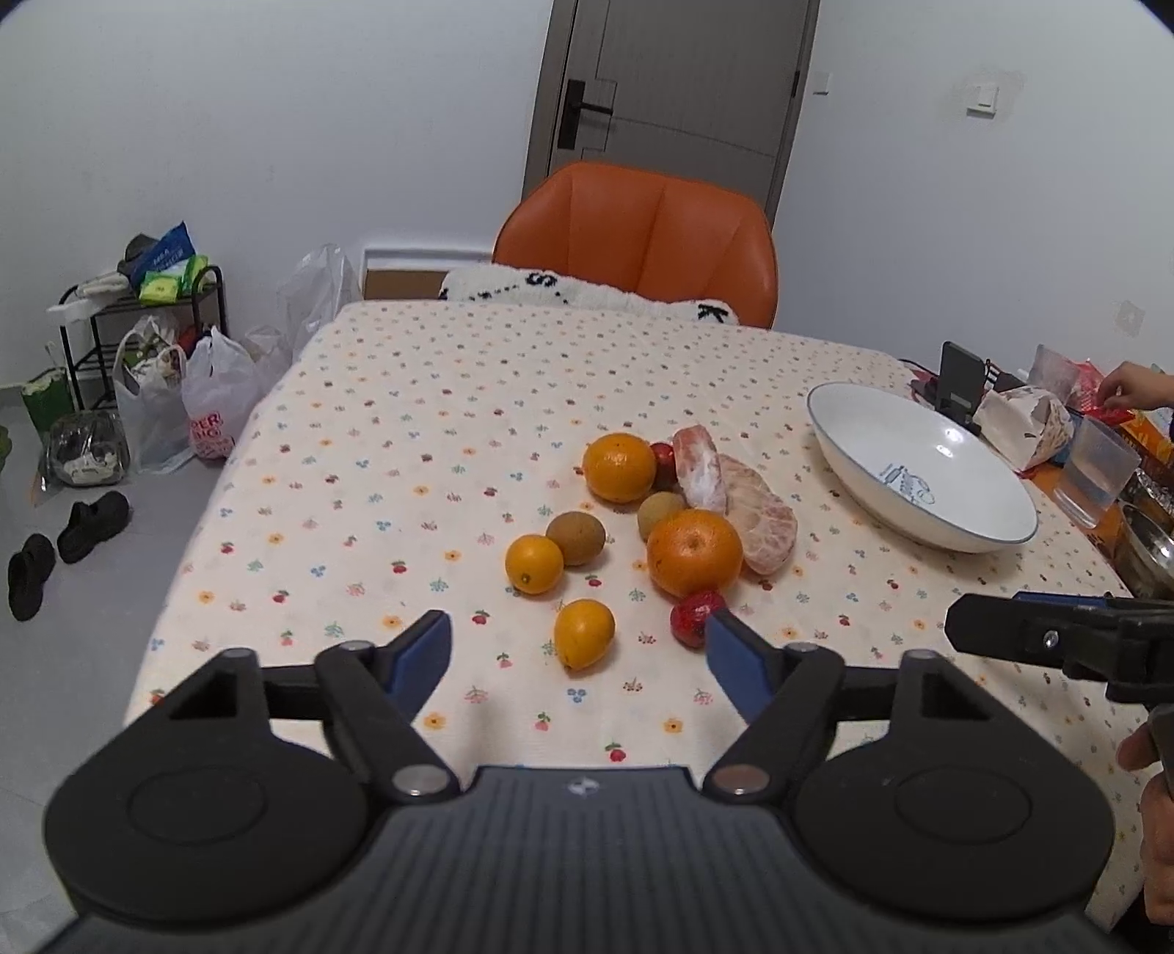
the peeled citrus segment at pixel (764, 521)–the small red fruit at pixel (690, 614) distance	8 centimeters
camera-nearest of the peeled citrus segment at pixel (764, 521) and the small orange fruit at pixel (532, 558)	The small orange fruit
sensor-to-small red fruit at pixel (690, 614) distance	22 centimeters
